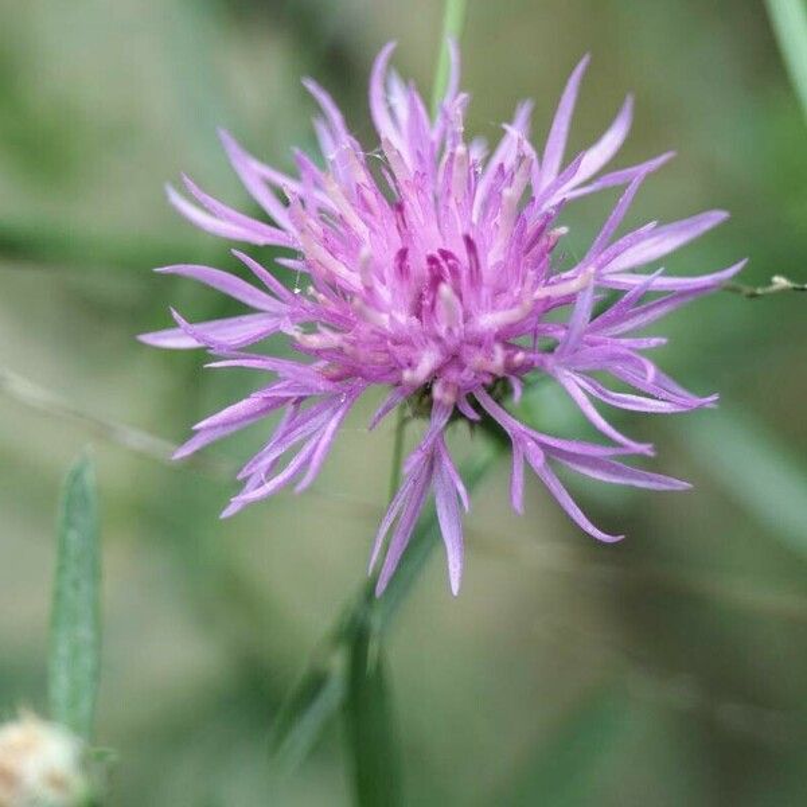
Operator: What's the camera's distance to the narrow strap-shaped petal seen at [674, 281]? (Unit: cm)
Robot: 8.6
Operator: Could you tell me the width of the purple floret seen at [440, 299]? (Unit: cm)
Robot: 2.6
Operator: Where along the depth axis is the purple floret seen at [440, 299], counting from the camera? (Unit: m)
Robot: 0.084
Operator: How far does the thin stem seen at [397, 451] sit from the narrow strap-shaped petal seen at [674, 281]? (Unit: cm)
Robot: 1.5
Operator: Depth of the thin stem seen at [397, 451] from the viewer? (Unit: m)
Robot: 0.088
